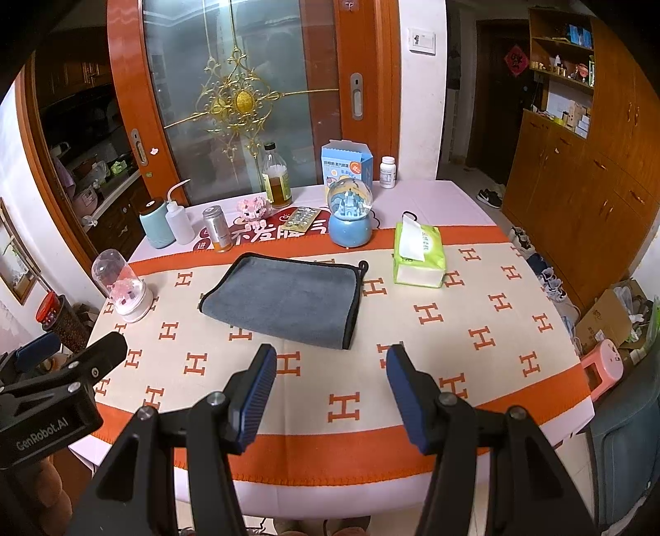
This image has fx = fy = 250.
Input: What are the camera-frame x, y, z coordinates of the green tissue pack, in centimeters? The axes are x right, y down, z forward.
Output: [16.7, -3.8, 45.1]
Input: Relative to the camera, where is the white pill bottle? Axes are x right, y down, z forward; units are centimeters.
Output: [18.0, -36.3, 72.3]
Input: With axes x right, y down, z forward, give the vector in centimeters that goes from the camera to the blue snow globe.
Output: [3.9, -18.4, 51.1]
